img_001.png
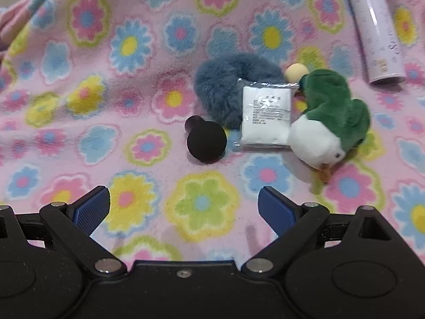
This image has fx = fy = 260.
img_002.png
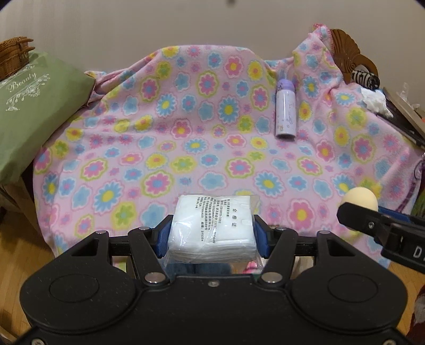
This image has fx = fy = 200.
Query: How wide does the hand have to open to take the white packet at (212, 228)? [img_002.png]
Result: Maybe 5.3 cm.
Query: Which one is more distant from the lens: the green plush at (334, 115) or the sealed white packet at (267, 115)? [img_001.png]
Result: The sealed white packet is farther.
